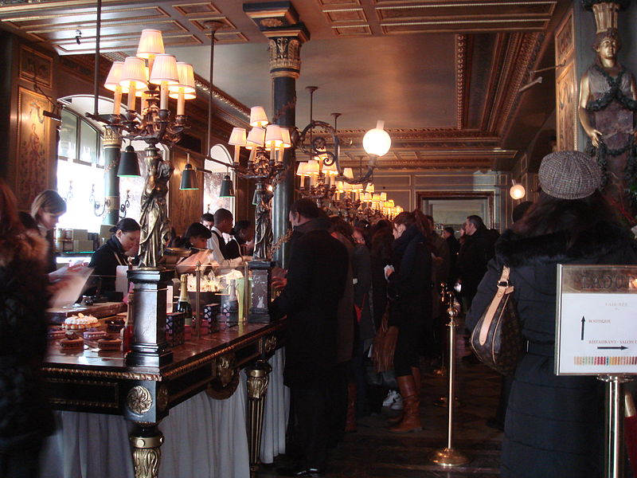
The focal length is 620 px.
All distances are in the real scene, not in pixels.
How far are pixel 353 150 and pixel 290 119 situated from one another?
10.4 meters

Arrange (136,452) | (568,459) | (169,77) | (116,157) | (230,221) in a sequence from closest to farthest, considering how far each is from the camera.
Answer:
(568,459)
(136,452)
(169,77)
(230,221)
(116,157)

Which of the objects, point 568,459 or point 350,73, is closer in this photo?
point 568,459

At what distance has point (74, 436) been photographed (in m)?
2.57

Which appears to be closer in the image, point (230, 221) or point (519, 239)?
point (519, 239)

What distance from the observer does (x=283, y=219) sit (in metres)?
5.84

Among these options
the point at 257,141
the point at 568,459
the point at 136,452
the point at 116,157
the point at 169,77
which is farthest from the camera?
the point at 116,157

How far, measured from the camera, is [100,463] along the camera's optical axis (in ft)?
8.55

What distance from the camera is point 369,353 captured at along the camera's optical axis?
5863 millimetres

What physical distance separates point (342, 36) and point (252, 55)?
2809 mm

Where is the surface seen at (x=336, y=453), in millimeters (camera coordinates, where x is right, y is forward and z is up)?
(127, 4383, -1527)

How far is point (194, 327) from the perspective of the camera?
10.5 feet

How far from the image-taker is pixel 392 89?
10.3m

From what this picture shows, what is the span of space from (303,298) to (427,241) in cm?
192

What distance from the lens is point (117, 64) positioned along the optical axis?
3178mm

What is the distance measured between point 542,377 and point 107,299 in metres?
2.89

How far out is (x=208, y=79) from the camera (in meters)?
10.0

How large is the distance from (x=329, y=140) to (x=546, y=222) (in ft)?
45.7

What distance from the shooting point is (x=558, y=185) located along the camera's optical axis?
2037 mm

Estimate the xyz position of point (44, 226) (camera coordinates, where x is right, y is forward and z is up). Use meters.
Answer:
(-1.99, 4.49, 0.09)

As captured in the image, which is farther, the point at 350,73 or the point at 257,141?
the point at 350,73

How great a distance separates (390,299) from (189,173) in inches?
181

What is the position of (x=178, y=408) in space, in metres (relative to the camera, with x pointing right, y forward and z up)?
(-0.65, 2.85, -0.78)
